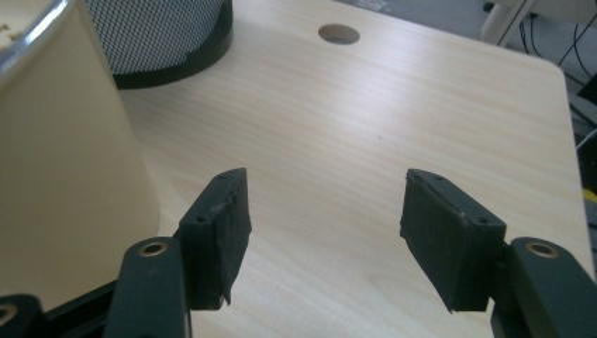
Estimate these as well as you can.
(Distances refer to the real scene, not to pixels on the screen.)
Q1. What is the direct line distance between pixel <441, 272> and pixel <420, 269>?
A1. 12.2 cm

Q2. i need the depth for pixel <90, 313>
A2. 6.3 cm

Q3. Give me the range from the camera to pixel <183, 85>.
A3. 28.0 cm

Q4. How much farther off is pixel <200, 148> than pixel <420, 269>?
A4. 4.6 cm

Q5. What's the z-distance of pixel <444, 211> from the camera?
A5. 7.8 cm

